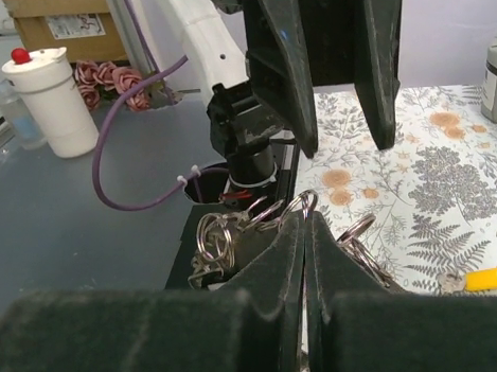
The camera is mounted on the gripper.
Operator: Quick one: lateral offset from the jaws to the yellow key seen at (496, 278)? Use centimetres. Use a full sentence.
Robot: To line the gripper up with the yellow key seen at (496, 278), it needs to move 18.0 centimetres right.
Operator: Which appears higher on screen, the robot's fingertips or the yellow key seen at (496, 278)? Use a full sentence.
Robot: The robot's fingertips are higher in the photo.
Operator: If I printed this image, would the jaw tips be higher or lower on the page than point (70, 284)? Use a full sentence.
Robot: In the image, the jaw tips appear higher than point (70, 284).
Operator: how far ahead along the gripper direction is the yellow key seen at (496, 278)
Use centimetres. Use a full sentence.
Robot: In the gripper's forward direction, the gap from the tips to the yellow key seen at (496, 278) measures 9.3 centimetres.
